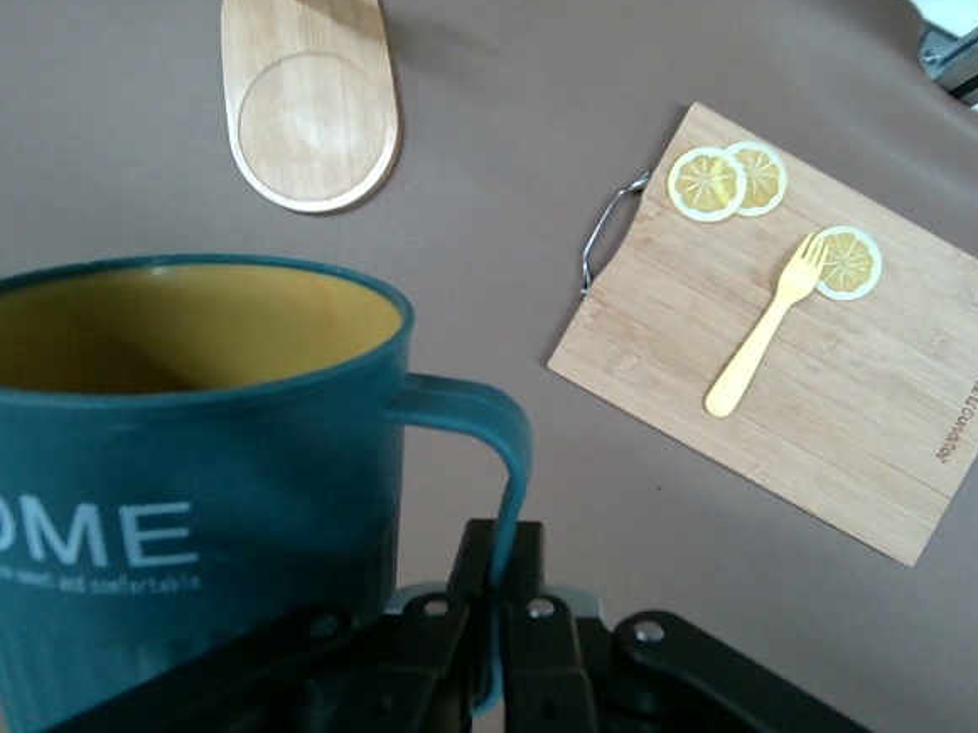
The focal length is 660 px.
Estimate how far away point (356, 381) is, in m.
0.101
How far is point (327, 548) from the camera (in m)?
0.108
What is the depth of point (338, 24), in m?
0.519
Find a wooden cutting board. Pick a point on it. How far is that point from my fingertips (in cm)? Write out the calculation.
Where the fingertips would meet: pixel (503, 582), depth ~ 16.4 cm
Wooden cutting board: pixel (874, 400), depth ~ 50.8 cm
Ahead = object depth - fingertip depth = 50.8 - 16.4 = 34.4 cm
Right of the fingertips ~ 26.8 cm
Down from the fingertips ~ -1.2 cm
Distance = sqrt(ahead**2 + right**2 + down**2) = sqrt(34.4**2 + 26.8**2 + (-1.2)**2) = 43.6 cm
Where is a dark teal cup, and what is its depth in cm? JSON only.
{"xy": [208, 408], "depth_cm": 8.7}
